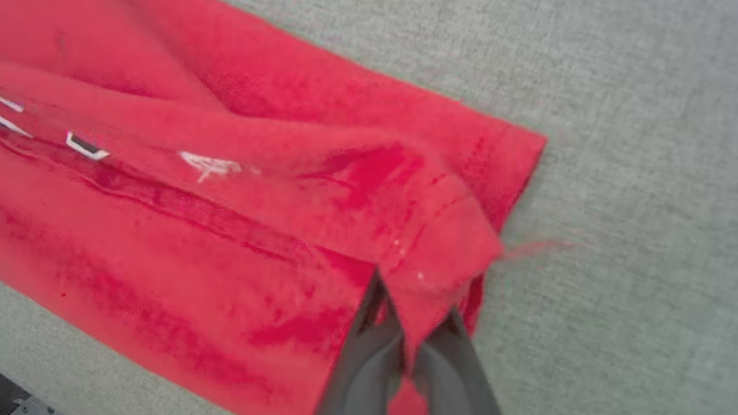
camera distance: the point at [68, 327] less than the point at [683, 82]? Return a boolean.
False

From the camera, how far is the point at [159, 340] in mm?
It's about 160 mm away.

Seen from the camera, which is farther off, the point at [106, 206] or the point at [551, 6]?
That's the point at [106, 206].

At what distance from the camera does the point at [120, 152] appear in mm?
That's 165 mm.

